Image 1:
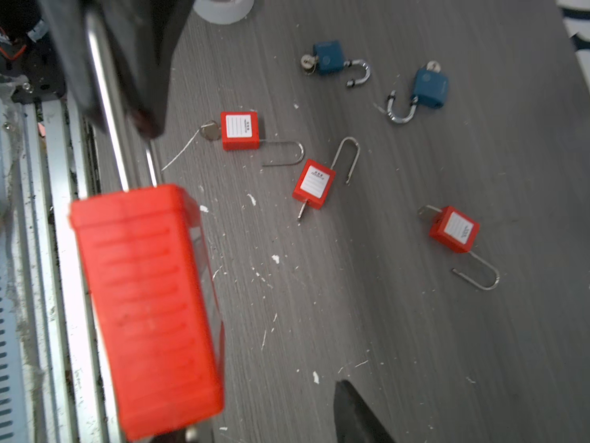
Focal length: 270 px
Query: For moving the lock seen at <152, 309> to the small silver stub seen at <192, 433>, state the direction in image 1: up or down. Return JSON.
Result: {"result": "down"}
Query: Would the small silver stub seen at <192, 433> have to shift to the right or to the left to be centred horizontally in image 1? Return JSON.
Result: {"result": "right"}
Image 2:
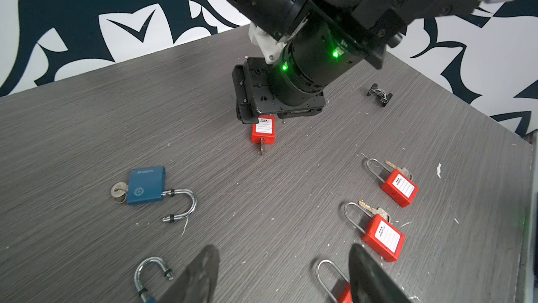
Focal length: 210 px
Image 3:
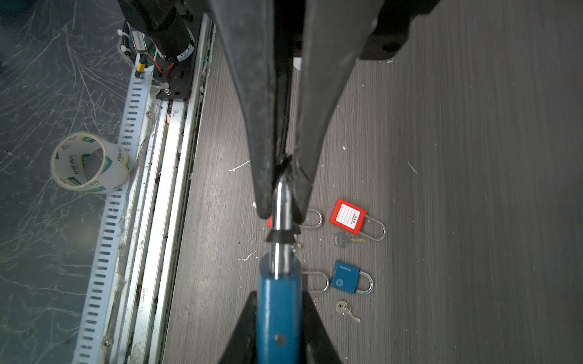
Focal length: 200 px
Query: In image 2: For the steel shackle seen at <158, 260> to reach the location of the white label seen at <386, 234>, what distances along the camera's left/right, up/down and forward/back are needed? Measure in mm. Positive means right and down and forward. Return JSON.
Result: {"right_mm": 289, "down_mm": -6, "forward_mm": 52}
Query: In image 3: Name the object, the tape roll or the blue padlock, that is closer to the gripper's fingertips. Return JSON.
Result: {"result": "blue padlock"}
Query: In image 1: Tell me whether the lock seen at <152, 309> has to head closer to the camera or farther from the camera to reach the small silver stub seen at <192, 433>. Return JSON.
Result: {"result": "farther"}
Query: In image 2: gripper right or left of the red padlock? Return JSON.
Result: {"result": "left"}
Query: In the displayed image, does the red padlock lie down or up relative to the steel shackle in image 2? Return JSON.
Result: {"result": "up"}
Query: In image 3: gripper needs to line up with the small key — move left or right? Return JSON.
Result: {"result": "right"}
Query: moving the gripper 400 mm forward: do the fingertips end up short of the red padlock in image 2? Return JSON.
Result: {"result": false}
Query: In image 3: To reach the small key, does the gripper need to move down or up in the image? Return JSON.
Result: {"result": "down"}
